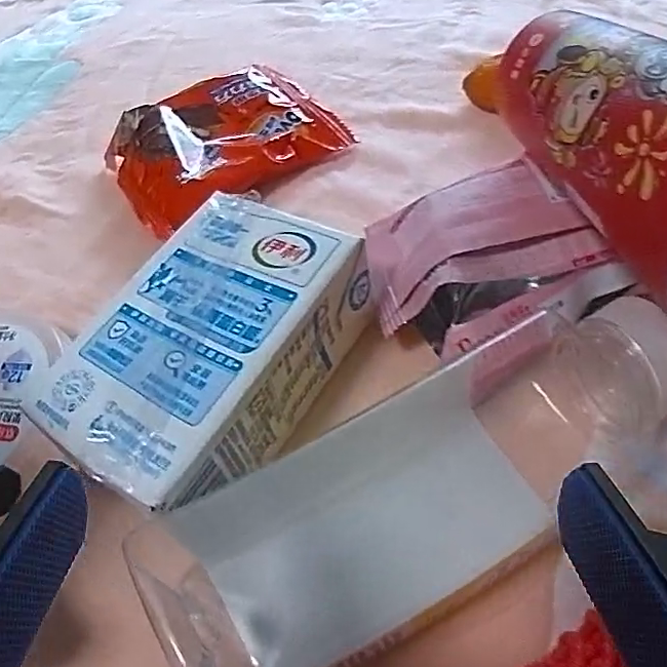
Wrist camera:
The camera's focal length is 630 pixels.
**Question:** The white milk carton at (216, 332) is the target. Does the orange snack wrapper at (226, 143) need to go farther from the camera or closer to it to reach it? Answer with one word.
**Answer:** closer

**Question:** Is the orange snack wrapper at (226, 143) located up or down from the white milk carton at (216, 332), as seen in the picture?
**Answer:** up

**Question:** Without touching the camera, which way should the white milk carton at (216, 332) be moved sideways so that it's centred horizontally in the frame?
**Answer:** right

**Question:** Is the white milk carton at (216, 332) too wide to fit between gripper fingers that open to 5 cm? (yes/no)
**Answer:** yes

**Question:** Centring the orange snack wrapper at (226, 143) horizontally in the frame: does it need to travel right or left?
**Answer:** right

